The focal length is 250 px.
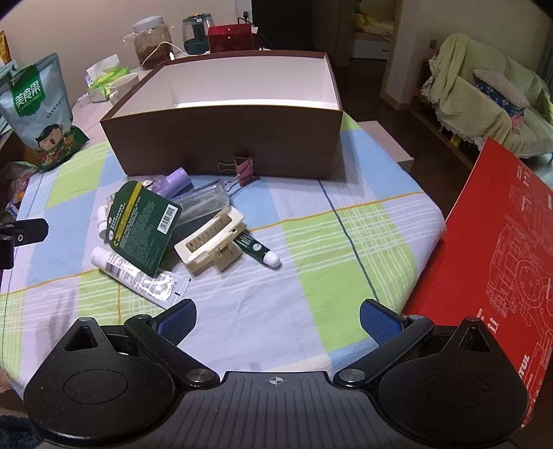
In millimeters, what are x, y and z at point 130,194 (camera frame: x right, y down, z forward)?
(-184, -55, 286)

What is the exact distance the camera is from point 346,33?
2.14 metres

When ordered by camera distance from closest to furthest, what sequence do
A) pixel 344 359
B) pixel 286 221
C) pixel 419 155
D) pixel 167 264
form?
1. pixel 344 359
2. pixel 167 264
3. pixel 286 221
4. pixel 419 155

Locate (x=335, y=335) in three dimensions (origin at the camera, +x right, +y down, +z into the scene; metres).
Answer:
(0.061, 0.101, 0.250)

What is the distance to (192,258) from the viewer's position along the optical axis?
0.896 feet

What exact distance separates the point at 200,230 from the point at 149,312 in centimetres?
11.4

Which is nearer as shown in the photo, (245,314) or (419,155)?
(245,314)

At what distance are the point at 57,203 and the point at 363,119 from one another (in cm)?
196.4

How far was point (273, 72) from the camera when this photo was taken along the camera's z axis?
1.452ft

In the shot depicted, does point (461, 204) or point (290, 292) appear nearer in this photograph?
point (290, 292)

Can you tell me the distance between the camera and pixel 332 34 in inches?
86.67

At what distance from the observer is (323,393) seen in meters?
0.05

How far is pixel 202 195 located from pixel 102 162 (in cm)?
31.5

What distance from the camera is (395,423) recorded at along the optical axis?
3.9 centimetres

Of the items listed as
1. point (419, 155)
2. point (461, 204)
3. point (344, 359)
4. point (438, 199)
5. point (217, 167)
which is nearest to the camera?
point (344, 359)

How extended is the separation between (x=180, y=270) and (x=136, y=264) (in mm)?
56

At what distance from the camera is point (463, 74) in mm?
1212

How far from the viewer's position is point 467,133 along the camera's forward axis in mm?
1346

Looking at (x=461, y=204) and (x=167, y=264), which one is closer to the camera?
(x=167, y=264)

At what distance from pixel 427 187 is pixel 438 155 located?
1.393 feet

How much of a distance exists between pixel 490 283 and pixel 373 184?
1.009ft

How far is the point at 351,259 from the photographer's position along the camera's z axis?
29.7 cm

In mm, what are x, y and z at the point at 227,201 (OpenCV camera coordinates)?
(-56, -43, 292)
